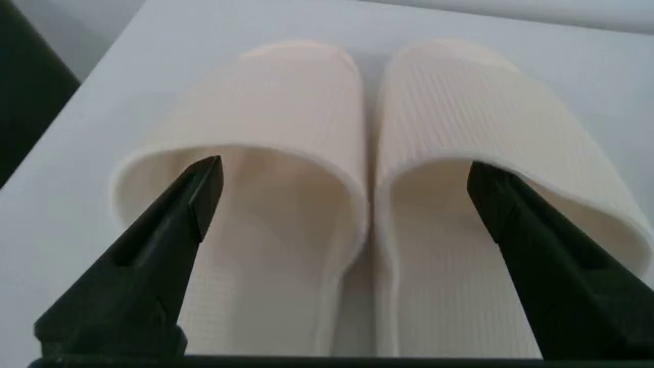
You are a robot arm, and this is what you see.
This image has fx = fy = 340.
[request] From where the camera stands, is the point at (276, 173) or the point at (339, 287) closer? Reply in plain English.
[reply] Of the point at (339, 287) and the point at (276, 173), the one nearer the lens is the point at (339, 287).
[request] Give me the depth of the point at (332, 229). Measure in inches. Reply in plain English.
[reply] The point at (332, 229) is at a depth of 7 inches.
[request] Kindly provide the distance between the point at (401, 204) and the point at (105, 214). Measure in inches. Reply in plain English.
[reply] The direct distance between the point at (401, 204) and the point at (105, 214) works out to 6 inches.
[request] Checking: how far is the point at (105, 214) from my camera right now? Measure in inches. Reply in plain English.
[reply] The photo places the point at (105, 214) at a depth of 7 inches.
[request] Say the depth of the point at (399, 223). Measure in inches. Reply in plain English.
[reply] The camera is separated from the point at (399, 223) by 7 inches.
